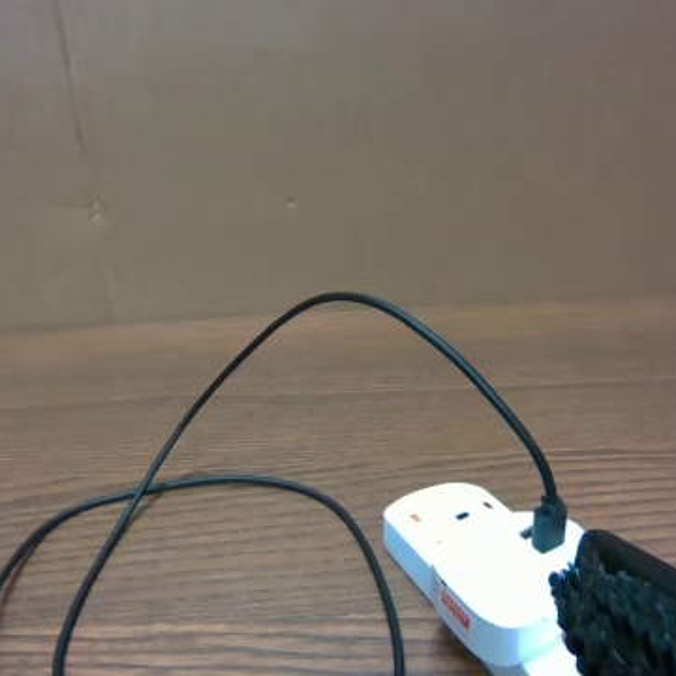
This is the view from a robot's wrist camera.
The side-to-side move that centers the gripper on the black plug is 112 millimetres right.
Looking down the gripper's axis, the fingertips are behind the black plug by 126 millimetres.
